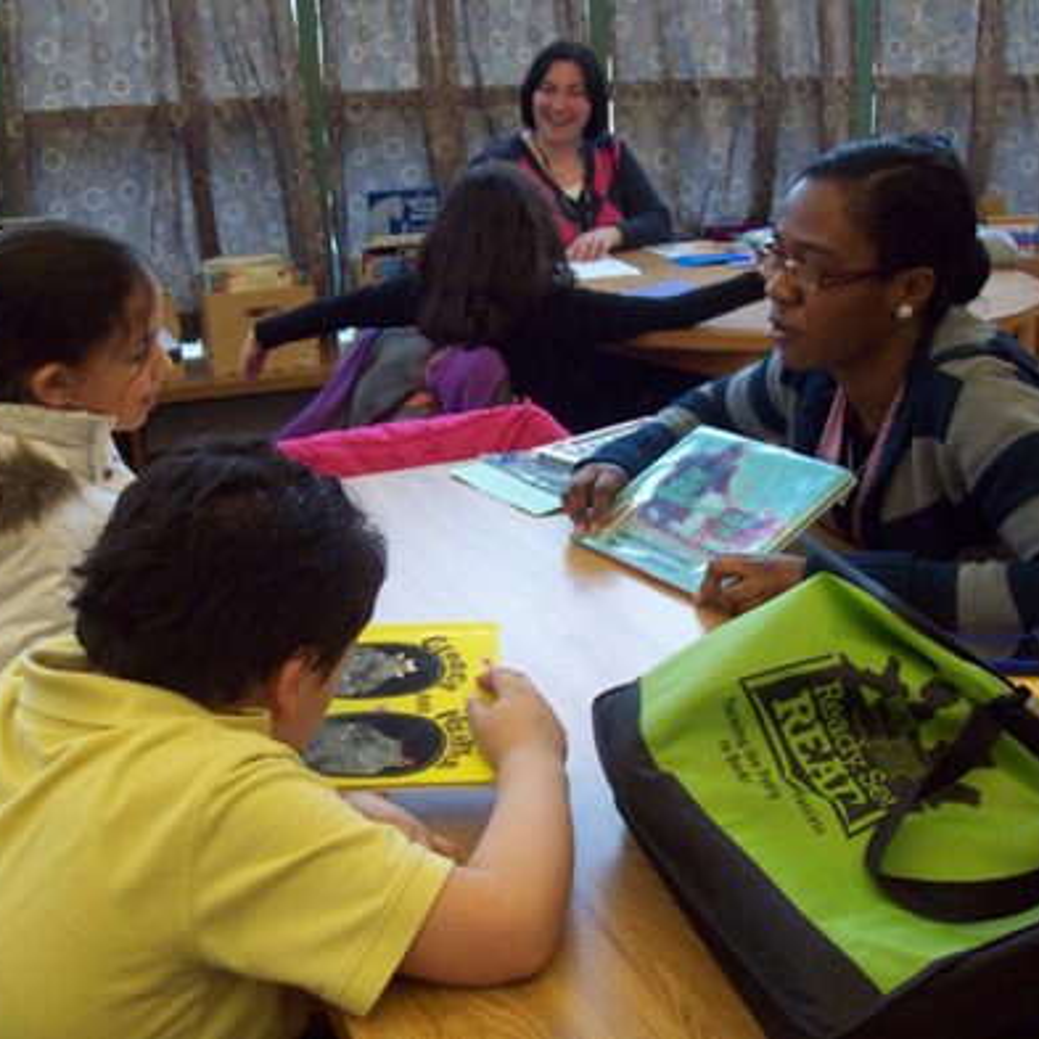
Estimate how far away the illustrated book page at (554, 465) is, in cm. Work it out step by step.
Endpoints: (451, 470), (642, 424)
Physical span ≈ 31.5 cm
Span in the image = √((642 - 451)² + (470 - 424)²) = 196 px
Focal length ≈ 1250 px
Distance = focal length × physical span / span in the image = 1250 × 31.5 / 196 = 200.9 cm
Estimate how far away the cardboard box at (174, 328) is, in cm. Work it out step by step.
Endpoints: (166, 293), (178, 381)
Physical span ≈ 27.4 cm
Span in the image = √((178 - 166)² + (381 - 293)²) = 89 px
Distance = focal length × physical span / span in the image = 1250 × 27.4 / 89 = 384.8 cm
